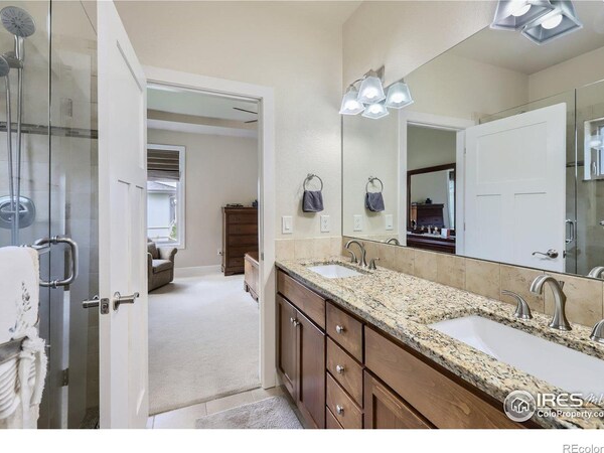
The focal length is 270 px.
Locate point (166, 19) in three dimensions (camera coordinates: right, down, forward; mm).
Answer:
(-867, -1326, 1770)

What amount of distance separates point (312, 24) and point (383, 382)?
244 cm

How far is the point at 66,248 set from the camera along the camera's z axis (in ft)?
4.67

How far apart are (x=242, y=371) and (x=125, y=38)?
2241 millimetres

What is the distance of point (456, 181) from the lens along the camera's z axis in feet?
4.66

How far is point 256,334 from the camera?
9.36 ft

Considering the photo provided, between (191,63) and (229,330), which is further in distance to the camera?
(229,330)

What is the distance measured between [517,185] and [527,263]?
0.32 meters

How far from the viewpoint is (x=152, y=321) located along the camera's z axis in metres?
3.12

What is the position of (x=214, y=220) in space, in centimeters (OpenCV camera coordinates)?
(-181, -12, 573)

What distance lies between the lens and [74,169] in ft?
4.97

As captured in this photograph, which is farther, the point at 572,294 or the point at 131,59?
the point at 131,59

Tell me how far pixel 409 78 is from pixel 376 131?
1.40ft

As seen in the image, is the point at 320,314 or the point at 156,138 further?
the point at 156,138

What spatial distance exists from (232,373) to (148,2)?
262 cm

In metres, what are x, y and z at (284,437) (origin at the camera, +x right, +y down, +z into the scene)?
(-0.04, 0.54, 0.70)

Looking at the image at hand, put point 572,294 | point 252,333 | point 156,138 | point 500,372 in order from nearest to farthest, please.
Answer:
point 500,372, point 572,294, point 252,333, point 156,138

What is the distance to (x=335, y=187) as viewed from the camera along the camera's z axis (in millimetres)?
2229

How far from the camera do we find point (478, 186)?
1.31 metres

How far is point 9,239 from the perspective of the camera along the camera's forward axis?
46.8 inches

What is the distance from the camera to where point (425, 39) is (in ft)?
5.13

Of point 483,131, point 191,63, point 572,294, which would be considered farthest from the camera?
point 191,63

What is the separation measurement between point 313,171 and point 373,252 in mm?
771
